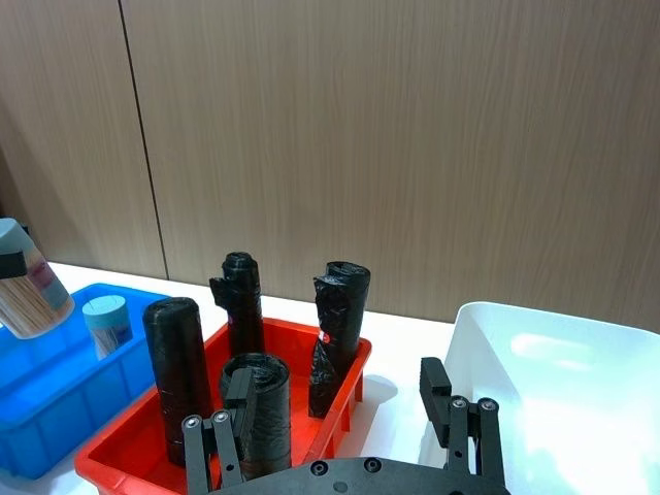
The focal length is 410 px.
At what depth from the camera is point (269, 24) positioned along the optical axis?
0.549 meters

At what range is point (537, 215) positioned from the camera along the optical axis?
20.92 inches

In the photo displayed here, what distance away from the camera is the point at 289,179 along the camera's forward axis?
621 millimetres

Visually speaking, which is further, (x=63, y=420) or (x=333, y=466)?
(x=63, y=420)

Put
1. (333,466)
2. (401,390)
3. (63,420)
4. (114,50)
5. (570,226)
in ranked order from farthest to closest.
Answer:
(114,50)
(570,226)
(401,390)
(63,420)
(333,466)

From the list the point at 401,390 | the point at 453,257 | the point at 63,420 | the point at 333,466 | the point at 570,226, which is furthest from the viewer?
the point at 453,257

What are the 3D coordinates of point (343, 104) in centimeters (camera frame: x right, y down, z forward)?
(2.2, -19.7, 55.6)

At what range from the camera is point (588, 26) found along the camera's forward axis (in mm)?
446

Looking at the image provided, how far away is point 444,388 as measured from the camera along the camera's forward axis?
0.147m

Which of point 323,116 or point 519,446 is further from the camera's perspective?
point 323,116

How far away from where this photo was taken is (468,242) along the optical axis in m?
0.572

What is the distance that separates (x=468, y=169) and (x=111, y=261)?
677mm

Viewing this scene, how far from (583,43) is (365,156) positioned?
28.2cm

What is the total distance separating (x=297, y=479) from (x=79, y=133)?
0.784 m

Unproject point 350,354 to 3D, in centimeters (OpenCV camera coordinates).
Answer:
(2.3, 11.0, 42.0)

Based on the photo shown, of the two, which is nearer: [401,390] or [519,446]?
[519,446]

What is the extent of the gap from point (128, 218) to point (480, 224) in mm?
605

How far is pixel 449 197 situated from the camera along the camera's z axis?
0.558 metres

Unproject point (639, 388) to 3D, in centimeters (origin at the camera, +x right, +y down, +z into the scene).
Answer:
(30.5, 13.7, 39.3)

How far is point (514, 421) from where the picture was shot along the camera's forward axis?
1.424ft

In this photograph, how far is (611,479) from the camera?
14.51 inches

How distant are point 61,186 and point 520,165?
789 mm

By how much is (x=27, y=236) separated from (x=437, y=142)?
458 millimetres
